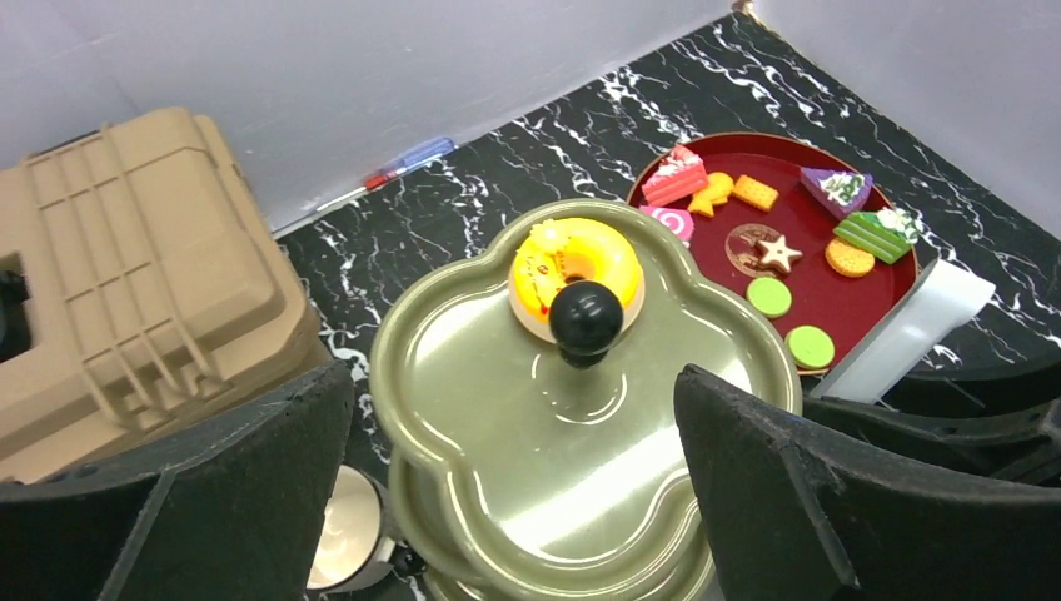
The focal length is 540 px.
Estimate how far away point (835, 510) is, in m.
0.075
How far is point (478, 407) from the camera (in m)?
0.260
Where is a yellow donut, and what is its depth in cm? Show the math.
Location: (572, 249)
Opposite edges: (509, 287), (639, 265)
Apparent size = sqrt((639 - 509)^2 + (287 - 265)^2) = 132 px
True size ≈ 6.5 cm
Depth = focal length * true size / apparent size = 540 * 6.5 / 132 = 26.6 cm
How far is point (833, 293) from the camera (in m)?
0.558
